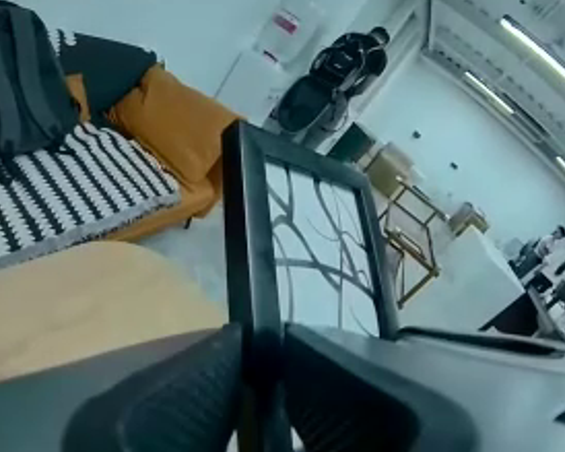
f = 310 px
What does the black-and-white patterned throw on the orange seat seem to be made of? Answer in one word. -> Fabric
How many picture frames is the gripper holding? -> The gripper is holding one picture frame.
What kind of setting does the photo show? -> It shows an indoor room with pale walls and long ceiling lights.
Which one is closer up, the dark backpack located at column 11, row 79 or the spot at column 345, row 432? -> the spot at column 345, row 432
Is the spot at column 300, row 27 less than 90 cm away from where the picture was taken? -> no
